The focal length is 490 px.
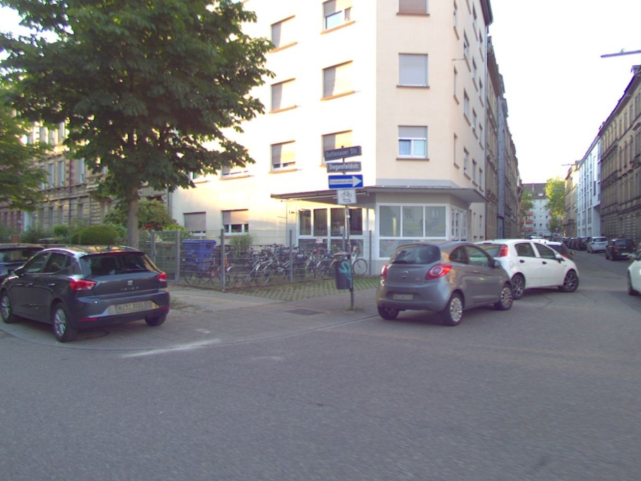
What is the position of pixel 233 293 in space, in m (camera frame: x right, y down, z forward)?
(-2.39, 1.42, 13.89)

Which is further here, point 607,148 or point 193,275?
point 607,148

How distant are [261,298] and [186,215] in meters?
17.0

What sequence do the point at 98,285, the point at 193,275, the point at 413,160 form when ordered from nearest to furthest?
1. the point at 98,285
2. the point at 193,275
3. the point at 413,160

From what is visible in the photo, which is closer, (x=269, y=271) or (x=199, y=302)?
(x=199, y=302)

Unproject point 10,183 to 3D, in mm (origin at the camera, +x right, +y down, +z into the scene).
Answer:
(-12305, -2226, 20420)

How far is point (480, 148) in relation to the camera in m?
30.5

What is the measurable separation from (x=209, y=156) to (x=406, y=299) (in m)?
5.96

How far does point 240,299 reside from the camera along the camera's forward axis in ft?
41.7

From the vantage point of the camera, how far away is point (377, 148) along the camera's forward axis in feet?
61.5

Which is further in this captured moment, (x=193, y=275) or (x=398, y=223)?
(x=398, y=223)

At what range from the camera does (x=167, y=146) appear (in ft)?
37.5

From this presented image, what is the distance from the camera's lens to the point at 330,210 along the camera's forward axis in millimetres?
20468

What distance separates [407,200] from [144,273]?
12.3 m

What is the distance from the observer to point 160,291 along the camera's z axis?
8577mm

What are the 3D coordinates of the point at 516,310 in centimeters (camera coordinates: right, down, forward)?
(420, 146, 1025)

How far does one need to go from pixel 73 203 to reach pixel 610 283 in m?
37.3

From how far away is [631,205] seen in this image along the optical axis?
44460mm

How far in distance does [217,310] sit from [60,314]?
3617 millimetres

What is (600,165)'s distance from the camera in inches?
2555

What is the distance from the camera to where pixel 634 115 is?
137 ft

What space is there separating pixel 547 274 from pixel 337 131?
10.6m

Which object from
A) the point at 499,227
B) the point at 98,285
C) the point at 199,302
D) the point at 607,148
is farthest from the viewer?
the point at 607,148
